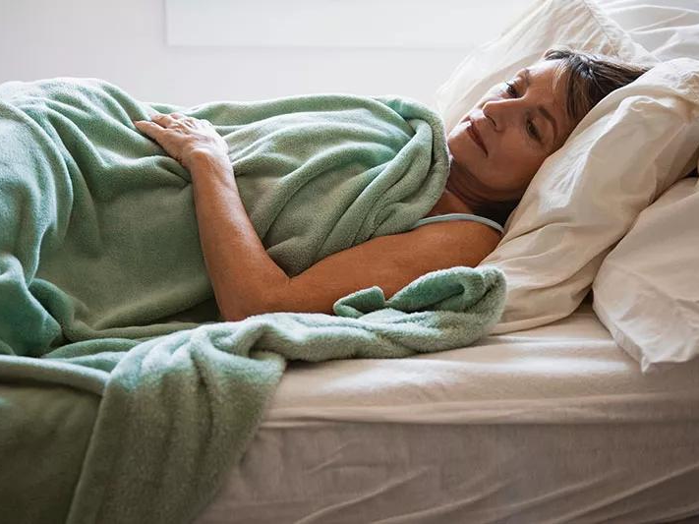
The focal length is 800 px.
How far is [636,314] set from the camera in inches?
40.6

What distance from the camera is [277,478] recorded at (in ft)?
2.91

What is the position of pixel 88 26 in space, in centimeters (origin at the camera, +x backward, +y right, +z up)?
(-215, -71, 64)

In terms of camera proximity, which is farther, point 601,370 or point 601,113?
point 601,113

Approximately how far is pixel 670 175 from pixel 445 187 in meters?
0.38

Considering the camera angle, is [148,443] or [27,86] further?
[27,86]

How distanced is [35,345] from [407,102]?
758mm

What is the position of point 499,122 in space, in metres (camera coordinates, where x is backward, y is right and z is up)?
(-1.33, 0.25, 0.23)

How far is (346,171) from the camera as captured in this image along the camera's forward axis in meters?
1.30

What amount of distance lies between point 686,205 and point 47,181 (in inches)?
34.5

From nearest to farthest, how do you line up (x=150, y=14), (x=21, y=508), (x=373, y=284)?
(x=21, y=508)
(x=373, y=284)
(x=150, y=14)

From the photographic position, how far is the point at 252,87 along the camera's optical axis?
2265 millimetres

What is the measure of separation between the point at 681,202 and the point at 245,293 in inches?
24.3

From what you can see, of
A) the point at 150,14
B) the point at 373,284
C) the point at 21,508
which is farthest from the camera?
the point at 150,14

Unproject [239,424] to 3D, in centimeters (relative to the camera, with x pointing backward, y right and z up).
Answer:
(-87, -12, -18)

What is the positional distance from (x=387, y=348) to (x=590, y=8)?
887mm

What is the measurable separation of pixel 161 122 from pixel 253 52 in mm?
941

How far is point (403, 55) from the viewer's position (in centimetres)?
229

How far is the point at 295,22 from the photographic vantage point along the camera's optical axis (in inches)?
87.0

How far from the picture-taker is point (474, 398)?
943 mm

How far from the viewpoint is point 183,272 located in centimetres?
123

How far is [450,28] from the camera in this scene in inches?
89.7

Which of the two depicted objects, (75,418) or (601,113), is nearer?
(75,418)
